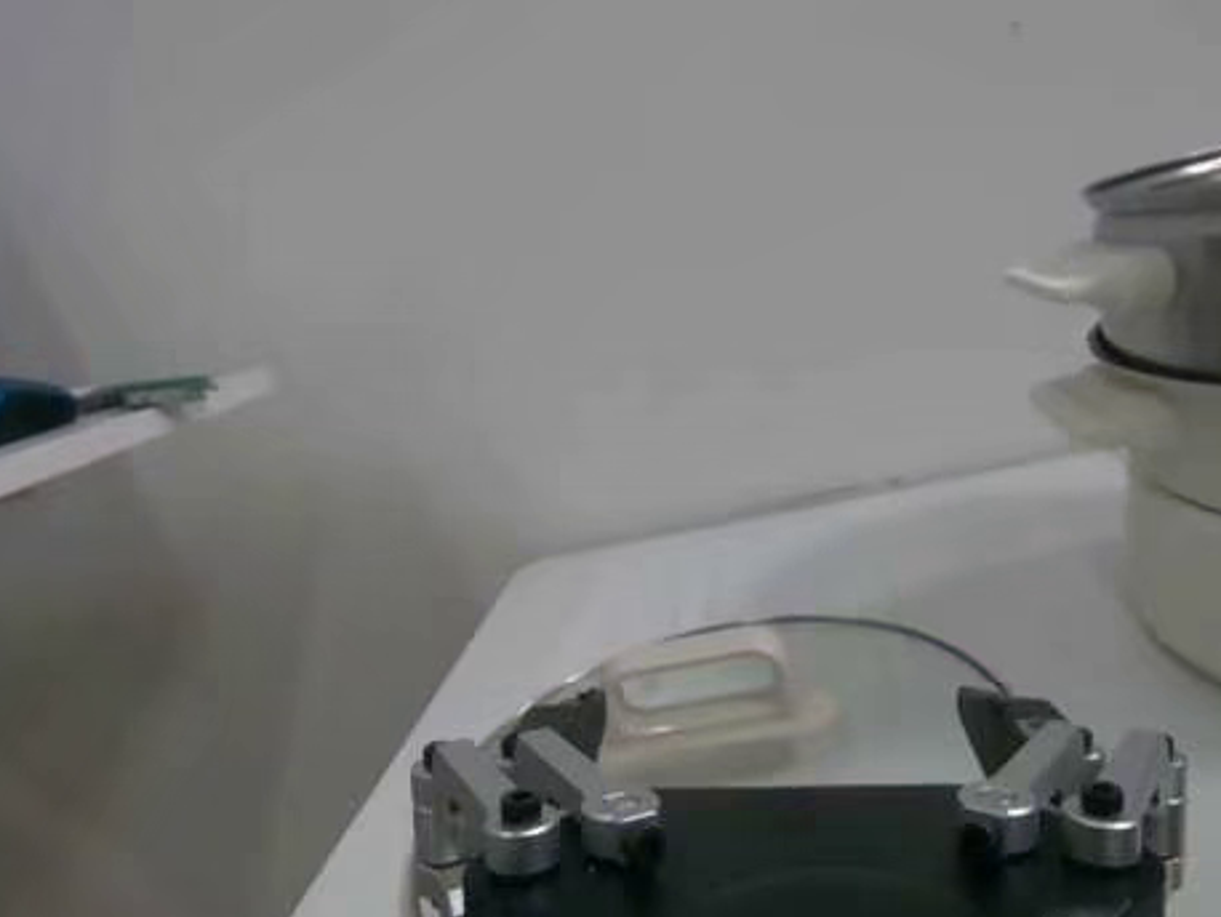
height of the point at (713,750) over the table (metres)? 0.018 m
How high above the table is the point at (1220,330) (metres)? 0.169 m
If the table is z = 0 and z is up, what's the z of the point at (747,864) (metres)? 0.163 m
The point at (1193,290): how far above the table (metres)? 0.184 m
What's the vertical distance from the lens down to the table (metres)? 0.249 m
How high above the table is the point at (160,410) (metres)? 0.202 m
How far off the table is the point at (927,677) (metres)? 0.000 m
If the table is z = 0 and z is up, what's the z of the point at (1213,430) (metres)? 0.129 m
